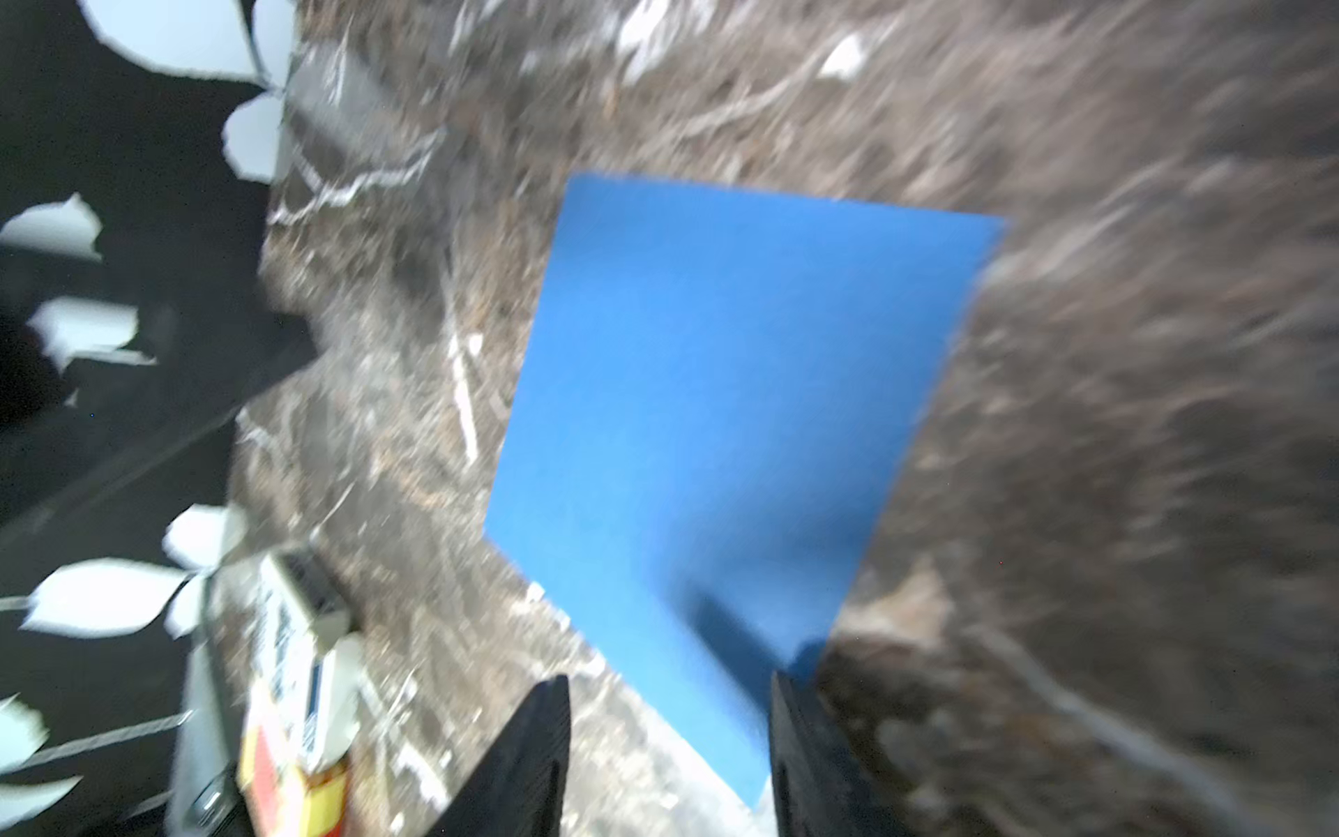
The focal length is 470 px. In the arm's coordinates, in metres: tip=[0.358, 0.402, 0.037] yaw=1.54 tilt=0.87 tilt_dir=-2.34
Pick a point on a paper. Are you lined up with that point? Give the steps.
Paper: at (723, 399)
Going straight down, the gripper lands at: (717, 669)
Gap right in the image: about 0.003 m
Gap up in the image: about 0.058 m
Image right, in the arm's axes = (cos(yaw), sin(yaw)) = (cos(1.54), sin(1.54)) = (0.031, 1.000)
Image up, in the arm's axes = (-sin(yaw), cos(yaw)) = (-1.000, 0.031)
Move = gap right * image right + gap up * image up = 0.003 * (0.031, 1.000) + 0.058 * (-1.000, 0.031) = (-0.058, 0.005) m
Goal = tip + move = (0.358, 0.402) + (-0.058, 0.005) = (0.300, 0.407) m
Distance to move = sqrt((-0.058)^2 + 0.005^2) = 0.058 m
Lined up (within 0.02 m)? 0.058 >= 0.02, so no
